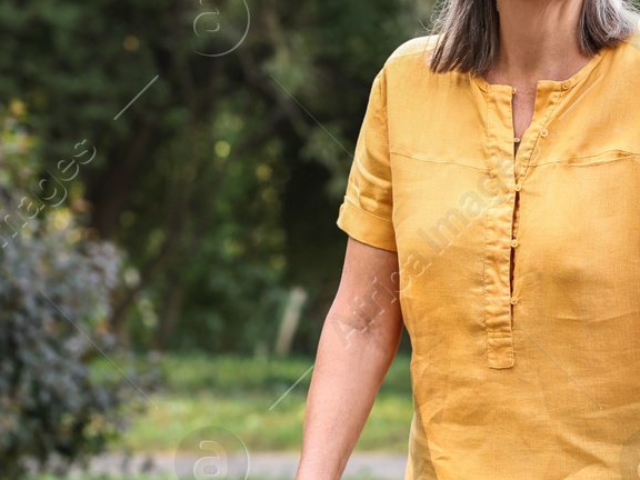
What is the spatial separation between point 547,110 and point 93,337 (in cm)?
621

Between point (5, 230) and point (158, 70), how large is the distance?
11103 millimetres

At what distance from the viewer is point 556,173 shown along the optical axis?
2395 mm

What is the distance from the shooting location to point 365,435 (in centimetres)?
1359

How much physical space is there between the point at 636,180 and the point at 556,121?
0.16m

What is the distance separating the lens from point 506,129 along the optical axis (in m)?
2.48

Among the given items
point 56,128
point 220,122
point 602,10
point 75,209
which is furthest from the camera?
point 220,122

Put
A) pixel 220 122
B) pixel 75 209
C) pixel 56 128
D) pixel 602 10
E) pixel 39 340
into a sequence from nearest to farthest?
pixel 602 10, pixel 39 340, pixel 75 209, pixel 56 128, pixel 220 122

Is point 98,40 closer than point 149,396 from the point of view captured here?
No

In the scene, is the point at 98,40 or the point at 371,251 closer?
the point at 371,251

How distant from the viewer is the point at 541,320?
241cm

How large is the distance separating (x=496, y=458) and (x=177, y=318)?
72.9 ft

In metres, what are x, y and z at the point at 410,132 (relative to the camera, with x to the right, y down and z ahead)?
(0.14, -0.16, 2.60)

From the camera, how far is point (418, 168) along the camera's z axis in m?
2.56

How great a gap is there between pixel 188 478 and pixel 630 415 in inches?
354

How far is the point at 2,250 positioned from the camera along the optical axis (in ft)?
26.7

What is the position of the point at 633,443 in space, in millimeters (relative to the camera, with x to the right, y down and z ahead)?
(446, 290, 2401)

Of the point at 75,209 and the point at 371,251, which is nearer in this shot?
the point at 371,251

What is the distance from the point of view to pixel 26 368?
806 cm

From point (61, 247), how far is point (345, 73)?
391 inches

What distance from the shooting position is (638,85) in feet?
7.79

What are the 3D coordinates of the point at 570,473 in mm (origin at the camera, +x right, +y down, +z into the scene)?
(356, 332, 2405)

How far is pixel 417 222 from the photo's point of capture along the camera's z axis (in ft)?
8.27
